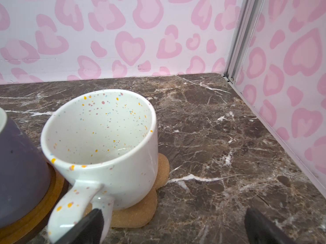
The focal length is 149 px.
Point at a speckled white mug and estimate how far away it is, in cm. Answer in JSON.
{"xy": [104, 141], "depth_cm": 18.4}
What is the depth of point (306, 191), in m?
0.199
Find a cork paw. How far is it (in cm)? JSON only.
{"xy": [137, 212], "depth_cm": 16.6}
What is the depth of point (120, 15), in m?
0.336
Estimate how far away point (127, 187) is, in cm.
12.1
